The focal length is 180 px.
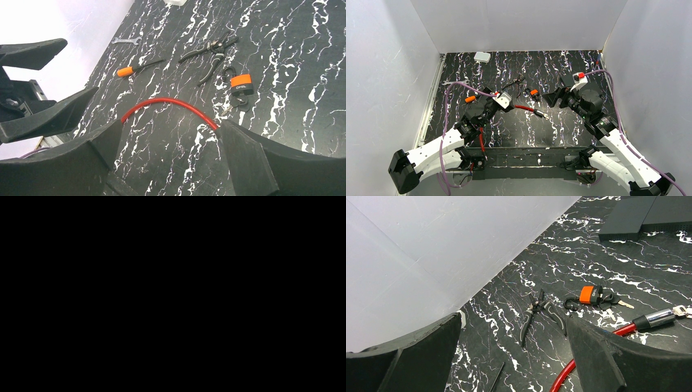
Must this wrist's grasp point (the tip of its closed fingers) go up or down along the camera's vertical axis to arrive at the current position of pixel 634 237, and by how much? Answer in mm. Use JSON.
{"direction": "up", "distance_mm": 169}

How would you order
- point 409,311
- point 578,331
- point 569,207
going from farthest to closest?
point 569,207 → point 409,311 → point 578,331

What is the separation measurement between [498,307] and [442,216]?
32.8 centimetres

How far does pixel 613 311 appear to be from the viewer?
374mm

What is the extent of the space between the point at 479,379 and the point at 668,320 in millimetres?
416

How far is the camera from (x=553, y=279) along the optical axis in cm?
52.4

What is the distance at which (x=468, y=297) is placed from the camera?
68.8 cm

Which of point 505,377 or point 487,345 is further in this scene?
point 487,345

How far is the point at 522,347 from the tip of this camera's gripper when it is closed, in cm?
30.6

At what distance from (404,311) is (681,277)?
0.760 m

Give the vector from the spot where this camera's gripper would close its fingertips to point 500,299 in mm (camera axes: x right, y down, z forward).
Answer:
(-48, -4, 442)

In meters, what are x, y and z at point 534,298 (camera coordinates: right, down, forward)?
(0.053, 0.007, 0.513)

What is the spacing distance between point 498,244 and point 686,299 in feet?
1.786

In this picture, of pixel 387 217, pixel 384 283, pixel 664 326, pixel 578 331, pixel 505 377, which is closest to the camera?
pixel 578 331

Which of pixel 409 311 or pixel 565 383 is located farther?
pixel 409 311

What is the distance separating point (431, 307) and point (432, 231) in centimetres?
26.4

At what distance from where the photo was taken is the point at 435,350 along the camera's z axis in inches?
4.03

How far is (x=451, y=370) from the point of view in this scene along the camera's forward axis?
50.9 centimetres

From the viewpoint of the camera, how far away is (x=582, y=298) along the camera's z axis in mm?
411

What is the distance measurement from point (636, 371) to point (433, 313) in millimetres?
683

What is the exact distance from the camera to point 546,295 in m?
0.502

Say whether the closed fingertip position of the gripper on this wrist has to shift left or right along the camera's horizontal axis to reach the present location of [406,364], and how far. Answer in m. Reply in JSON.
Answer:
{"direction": "left", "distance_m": 0.045}

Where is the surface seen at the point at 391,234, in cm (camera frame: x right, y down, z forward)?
(-35.3, -17.4, 49.7)

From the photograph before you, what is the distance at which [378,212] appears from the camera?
0.464 m

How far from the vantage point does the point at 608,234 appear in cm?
48.9

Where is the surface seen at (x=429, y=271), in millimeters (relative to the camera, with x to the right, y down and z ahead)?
(-288, -80, 585)

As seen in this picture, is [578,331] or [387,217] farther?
[387,217]
